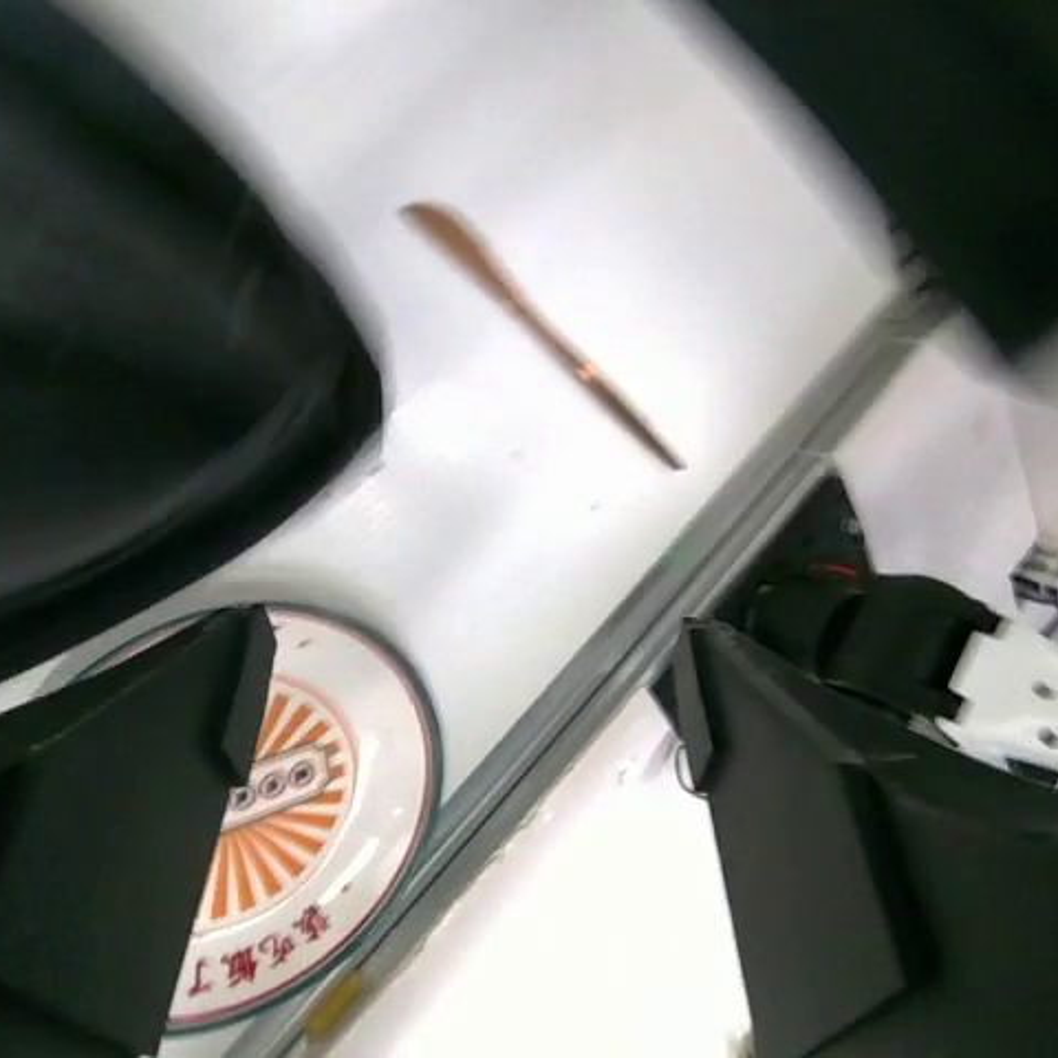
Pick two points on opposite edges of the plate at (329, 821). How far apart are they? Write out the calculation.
Actual span ≈ 17.5 cm
Edge pixels: (281, 997), (369, 633)
Span in pixels = sqrt((369 - 281)^2 + (997 - 633)^2) = 374 px
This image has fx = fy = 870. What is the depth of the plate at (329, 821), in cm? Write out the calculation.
Distance from the camera = focal length * actual span / span in pixels = 870 * 17.5 / 374 = 40.7 cm
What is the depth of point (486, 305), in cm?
40.1
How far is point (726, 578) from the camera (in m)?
0.528
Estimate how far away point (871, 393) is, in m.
0.574
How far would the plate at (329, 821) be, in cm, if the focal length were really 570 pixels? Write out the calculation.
Distance from the camera = focal length * actual span / span in pixels = 570 * 17.5 / 374 = 26.7 cm
